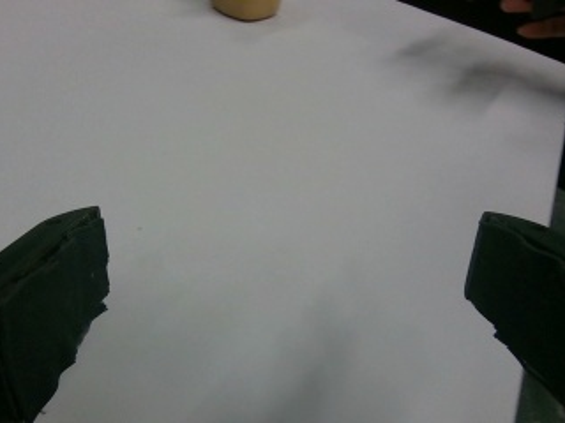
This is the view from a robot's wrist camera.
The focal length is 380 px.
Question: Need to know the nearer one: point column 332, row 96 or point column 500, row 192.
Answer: point column 500, row 192

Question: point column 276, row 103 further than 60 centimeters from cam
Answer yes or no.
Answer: no

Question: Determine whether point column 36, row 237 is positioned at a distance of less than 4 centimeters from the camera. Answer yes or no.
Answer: no

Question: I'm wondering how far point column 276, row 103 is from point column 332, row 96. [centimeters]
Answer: 5.7 centimeters

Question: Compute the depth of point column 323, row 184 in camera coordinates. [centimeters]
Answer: 24.3 centimeters

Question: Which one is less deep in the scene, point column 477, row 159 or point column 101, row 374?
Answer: point column 101, row 374

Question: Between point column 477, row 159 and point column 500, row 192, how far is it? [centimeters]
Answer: 3.8 centimeters

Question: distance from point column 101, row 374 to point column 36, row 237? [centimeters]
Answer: 8.5 centimeters

